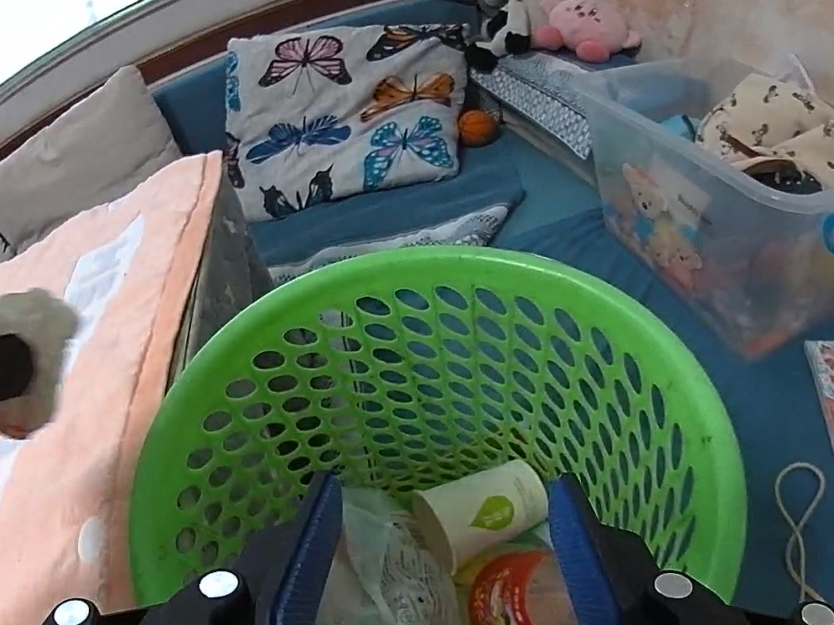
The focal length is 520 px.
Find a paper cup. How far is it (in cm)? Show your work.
Pixel: (470, 514)
Edges: (463, 478), (500, 541)
Apparent size = √((500 − 463)² + (541 − 478)²) = 73 px
Real size ≈ 5.1 cm
Distance = focal length × real size / apparent size = 520 × 5.1 / 73 = 36.3 cm
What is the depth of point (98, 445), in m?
0.245
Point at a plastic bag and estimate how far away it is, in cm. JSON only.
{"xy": [391, 620], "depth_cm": 27.3}
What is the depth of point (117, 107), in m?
0.961
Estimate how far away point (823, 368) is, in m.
0.511
